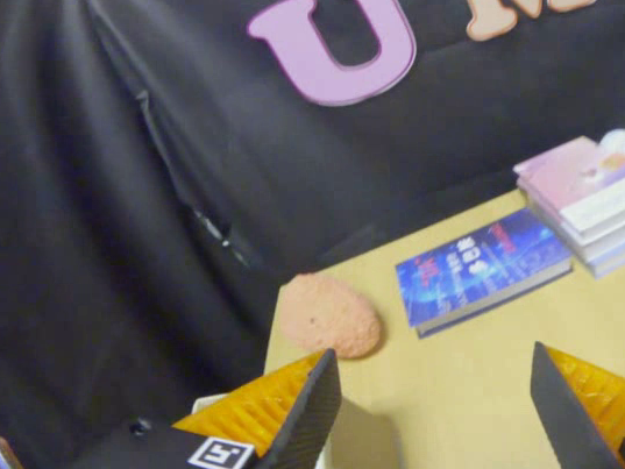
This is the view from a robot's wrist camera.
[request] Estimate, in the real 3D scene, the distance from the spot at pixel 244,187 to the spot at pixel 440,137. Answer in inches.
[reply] Approximately 17.8 in
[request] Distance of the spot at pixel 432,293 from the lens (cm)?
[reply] Approximately 55.3 cm
